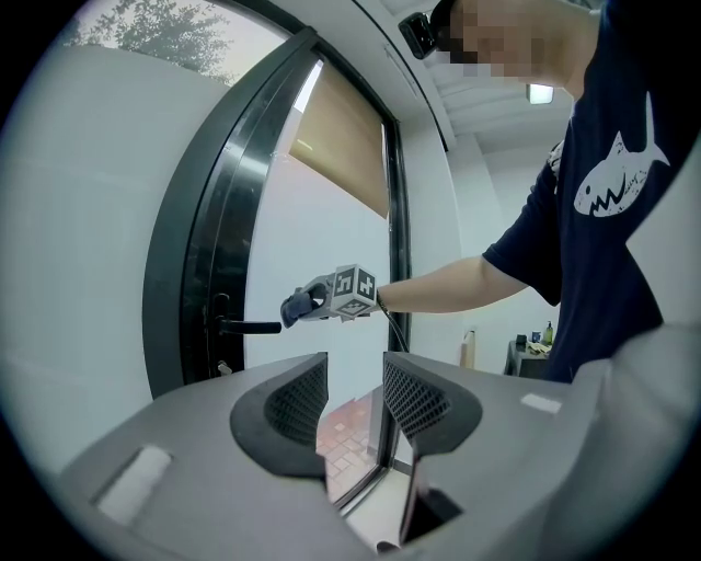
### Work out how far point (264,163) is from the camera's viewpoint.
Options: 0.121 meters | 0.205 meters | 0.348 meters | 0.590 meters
0.348 meters

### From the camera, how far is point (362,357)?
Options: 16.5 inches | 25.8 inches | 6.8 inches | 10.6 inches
25.8 inches

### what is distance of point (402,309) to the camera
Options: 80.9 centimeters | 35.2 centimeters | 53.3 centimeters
35.2 centimeters

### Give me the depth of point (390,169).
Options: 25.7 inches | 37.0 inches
37.0 inches

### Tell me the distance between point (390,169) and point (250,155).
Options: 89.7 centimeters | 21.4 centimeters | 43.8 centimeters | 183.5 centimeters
89.7 centimeters

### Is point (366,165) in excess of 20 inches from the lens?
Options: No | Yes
Yes

